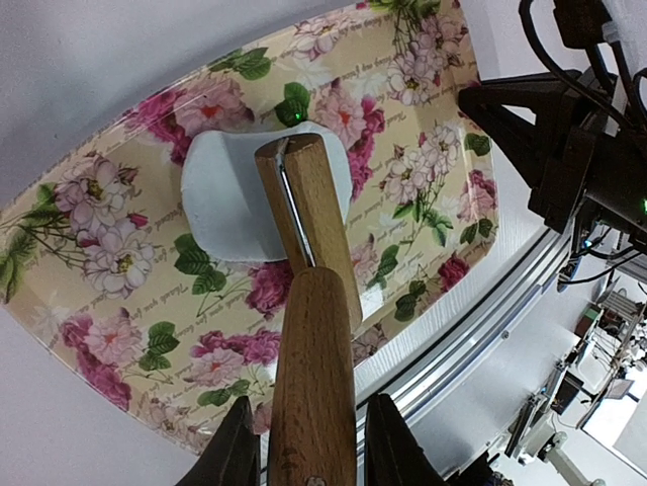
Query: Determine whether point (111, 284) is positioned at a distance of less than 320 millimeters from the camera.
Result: Yep
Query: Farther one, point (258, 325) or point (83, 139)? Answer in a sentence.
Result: Between point (258, 325) and point (83, 139), the greater distance from the camera belongs to point (258, 325).
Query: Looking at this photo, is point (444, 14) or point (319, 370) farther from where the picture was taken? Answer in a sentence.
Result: Of point (444, 14) and point (319, 370), the one farther from the camera is point (444, 14).
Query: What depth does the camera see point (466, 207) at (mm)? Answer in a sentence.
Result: In this image, the depth of point (466, 207) is roughly 255 millimeters.
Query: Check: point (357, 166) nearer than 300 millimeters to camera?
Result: Yep
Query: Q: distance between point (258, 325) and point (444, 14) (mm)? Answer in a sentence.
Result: Point (258, 325) and point (444, 14) sit about 227 millimeters from each other.
